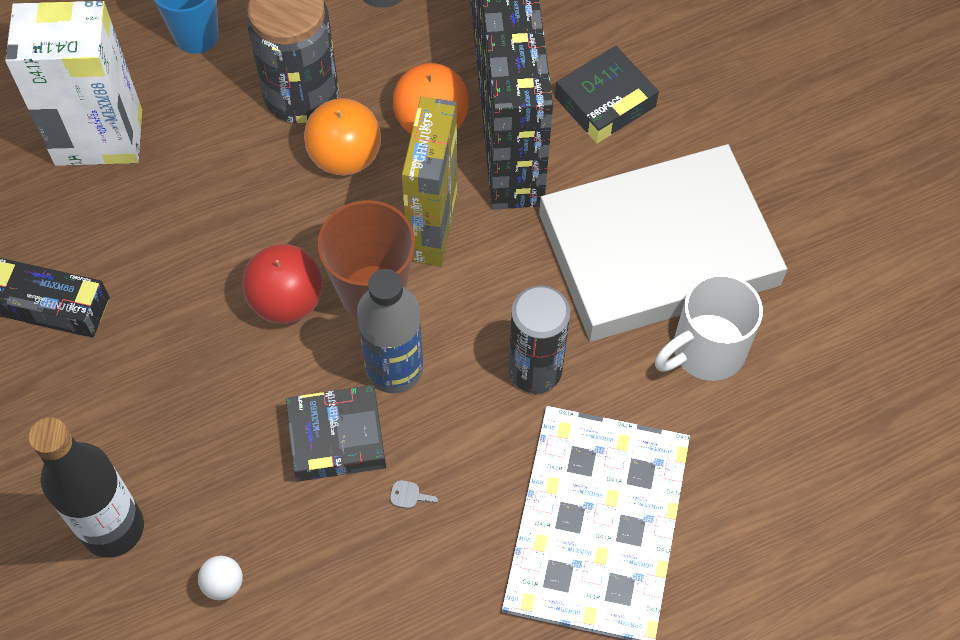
**I'm wondering how far the box at (335, 433) is from the key at (408, 495). Roughly is fine.**
0.1 metres

**In the actual world, pixel (397, 565) is how far from the cup at (364, 247)?
a. 0.3 metres
b. 0.1 metres
c. 0.2 metres
d. 0.5 metres**
a. 0.3 metres

**What distance separates the key at (408, 495) from the camera?
a. 2.3 metres
b. 1.4 metres**
b. 1.4 metres

**How far from the camera would you say the box at (335, 433) is?
a. 2.4 metres
b. 0.8 metres
c. 1.4 metres
d. 4.3 metres**
c. 1.4 metres

**Straight-line distance, pixel (206, 1) to pixel (293, 493)? Roughly is fine.**
0.5 metres

